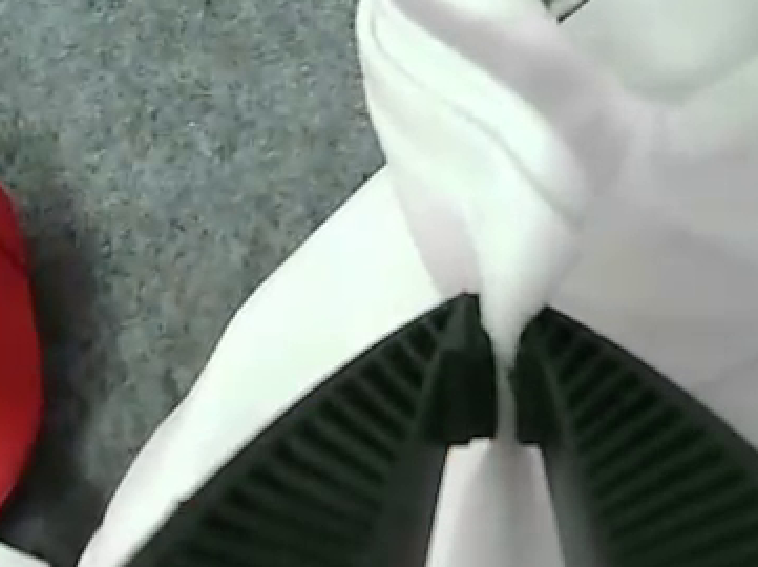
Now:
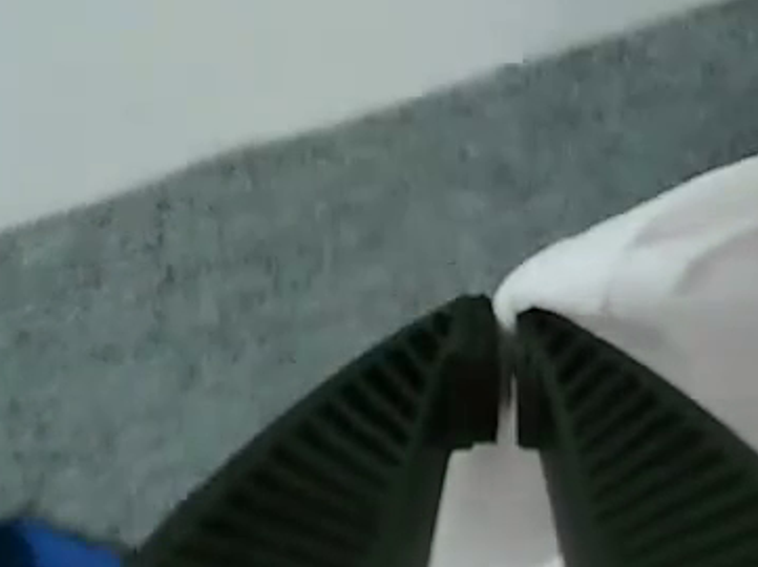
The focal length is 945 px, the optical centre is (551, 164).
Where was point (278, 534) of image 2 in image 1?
on the gripper
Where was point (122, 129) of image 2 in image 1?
out of view
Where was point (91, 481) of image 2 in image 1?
out of view
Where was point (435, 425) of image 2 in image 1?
on the gripper
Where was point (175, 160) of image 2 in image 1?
out of view
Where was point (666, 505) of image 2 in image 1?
on the gripper
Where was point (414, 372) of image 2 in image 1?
on the gripper
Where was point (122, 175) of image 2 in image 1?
out of view
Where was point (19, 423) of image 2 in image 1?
out of view
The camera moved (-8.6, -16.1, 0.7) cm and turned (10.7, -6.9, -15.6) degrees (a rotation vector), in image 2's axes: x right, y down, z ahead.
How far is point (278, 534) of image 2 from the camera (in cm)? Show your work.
In image 1: it moves with the camera, so can't triangulate
Estimated depth ≈ 8.7 cm
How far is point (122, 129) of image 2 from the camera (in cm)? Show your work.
In image 1: out of view, so can't triangulate
Estimated depth ≈ 33.8 cm
